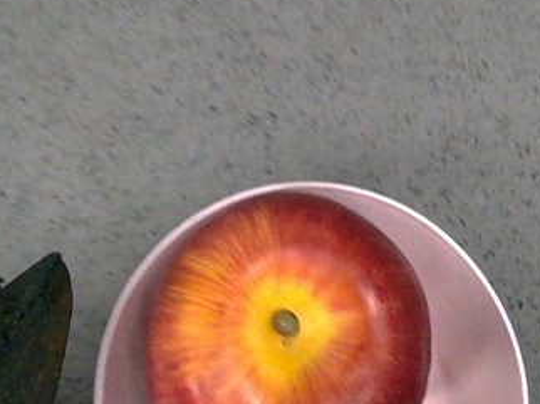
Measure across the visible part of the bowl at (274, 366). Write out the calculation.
Physical size ~ 11.7 cm
Endpoints: (96, 366), (522, 366)
Size in the image = 522 - 96 = 426 px
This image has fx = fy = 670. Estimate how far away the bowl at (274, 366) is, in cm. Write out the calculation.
Distance from the camera = focal length * physical size / size in the image = 670 * 11.7 / 426 = 18.4 cm
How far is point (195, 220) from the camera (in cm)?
20.3
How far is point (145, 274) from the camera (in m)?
0.191
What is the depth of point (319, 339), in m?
0.161
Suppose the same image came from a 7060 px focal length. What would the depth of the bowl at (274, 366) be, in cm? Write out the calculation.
Distance from the camera = focal length * physical size / size in the image = 7060 * 11.7 / 426 = 193.9 cm
